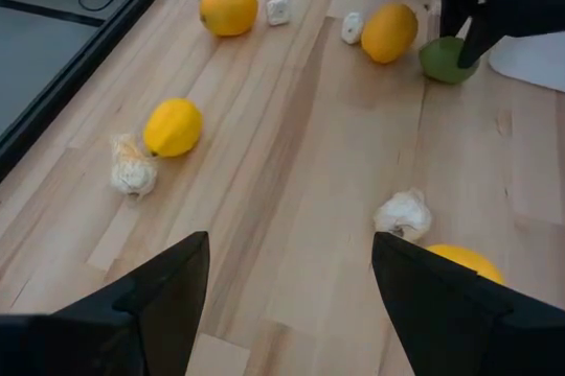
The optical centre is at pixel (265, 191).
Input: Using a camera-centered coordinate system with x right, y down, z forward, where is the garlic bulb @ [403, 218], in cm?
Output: (10.8, 2.2, 26.4)
